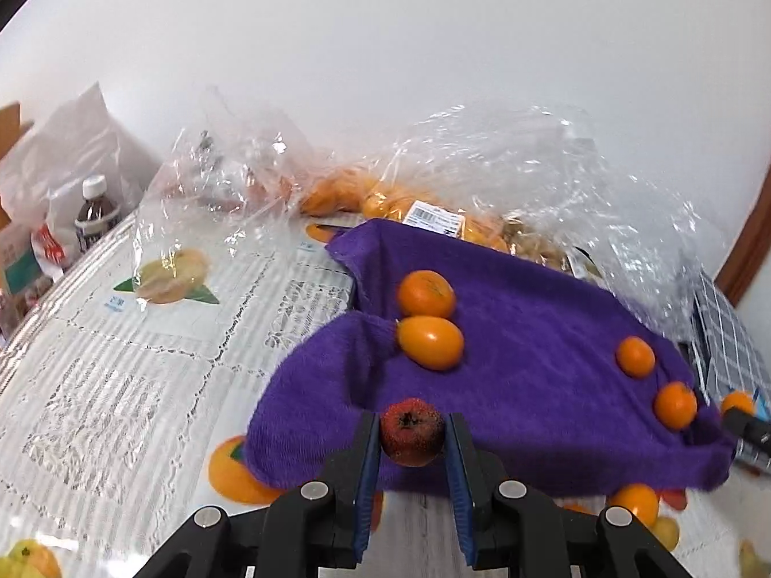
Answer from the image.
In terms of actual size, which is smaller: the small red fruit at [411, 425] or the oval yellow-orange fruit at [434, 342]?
The small red fruit.
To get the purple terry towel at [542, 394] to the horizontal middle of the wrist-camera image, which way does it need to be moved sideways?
Left.
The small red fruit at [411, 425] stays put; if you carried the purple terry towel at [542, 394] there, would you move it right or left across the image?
Left.
